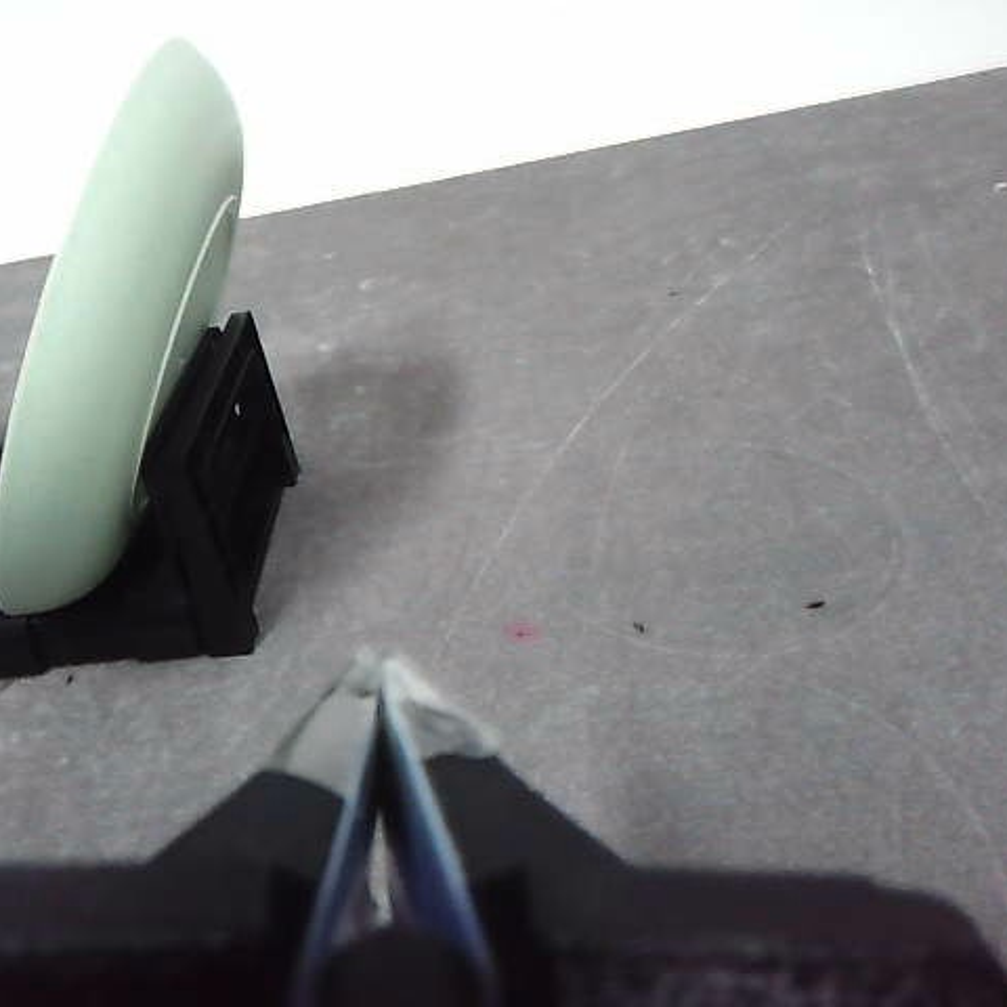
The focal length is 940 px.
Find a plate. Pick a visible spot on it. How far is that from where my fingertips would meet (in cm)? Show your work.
Where the fingertips would meet: at (380, 683), depth ~ 13.4 cm
Plate: at (129, 298), depth ~ 24.4 cm
Ahead = object depth - fingertip depth = 24.4 - 13.4 = 11.0 cm
Right of the fingertips ~ -6.5 cm
Down from the fingertips ~ -7.8 cm
Total distance = sqrt(ahead**2 + right**2 + down**2) = sqrt(11.0**2 + (-6.5)**2 + (-7.8)**2) = 15.0 cm
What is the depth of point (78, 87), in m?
0.716
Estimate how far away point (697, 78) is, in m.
0.693
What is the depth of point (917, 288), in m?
0.436
